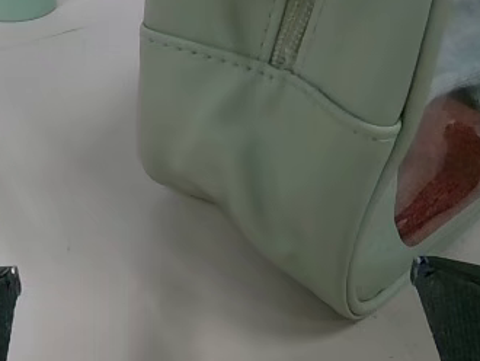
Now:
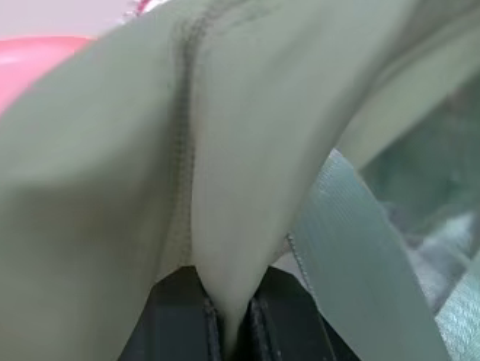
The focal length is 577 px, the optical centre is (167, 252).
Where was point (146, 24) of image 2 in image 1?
out of view
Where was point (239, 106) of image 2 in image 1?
out of view
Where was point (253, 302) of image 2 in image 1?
on the gripper
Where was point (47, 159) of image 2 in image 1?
out of view
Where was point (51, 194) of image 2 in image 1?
out of view
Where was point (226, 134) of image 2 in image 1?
out of view
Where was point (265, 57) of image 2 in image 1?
out of view
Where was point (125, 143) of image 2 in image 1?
out of view
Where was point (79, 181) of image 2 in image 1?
out of view
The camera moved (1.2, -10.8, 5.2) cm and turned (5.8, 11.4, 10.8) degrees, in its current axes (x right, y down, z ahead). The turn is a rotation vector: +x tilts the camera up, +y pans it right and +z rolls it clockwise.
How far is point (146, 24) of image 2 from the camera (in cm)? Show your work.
Same point in image 1: out of view, so can't triangulate
Depth by eye ≈ 11.0 cm
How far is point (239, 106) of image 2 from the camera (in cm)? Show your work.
Same point in image 1: out of view, so can't triangulate
Depth by eye ≈ 9.0 cm
